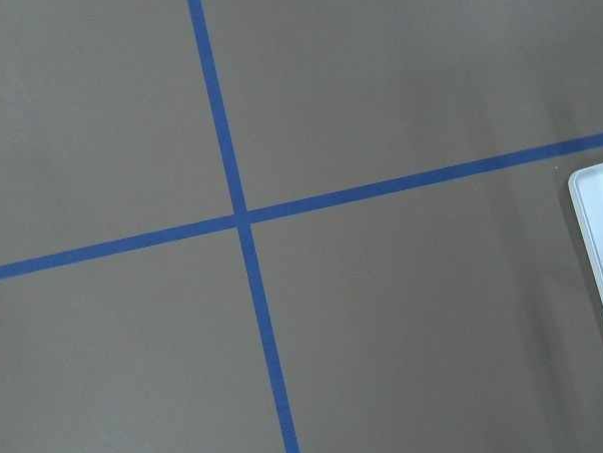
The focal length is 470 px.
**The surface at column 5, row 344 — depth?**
~34.6 cm

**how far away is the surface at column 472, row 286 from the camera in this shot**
~35.4 cm

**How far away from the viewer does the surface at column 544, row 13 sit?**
~35.9 cm

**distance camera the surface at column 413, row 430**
~35.1 cm

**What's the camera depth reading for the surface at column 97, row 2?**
~35.2 cm

